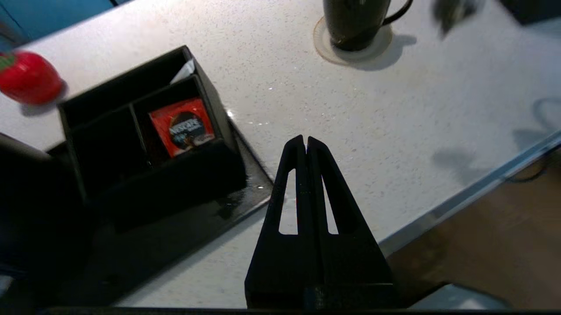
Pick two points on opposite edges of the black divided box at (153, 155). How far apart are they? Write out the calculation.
Real size ≈ 17.2 cm
Edges: (124, 73), (174, 211)
Size in pixels = √((174 - 124)² + (211 - 73)²) = 147 px
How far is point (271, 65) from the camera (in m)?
0.434
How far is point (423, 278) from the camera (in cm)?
102.7
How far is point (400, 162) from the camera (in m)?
0.341
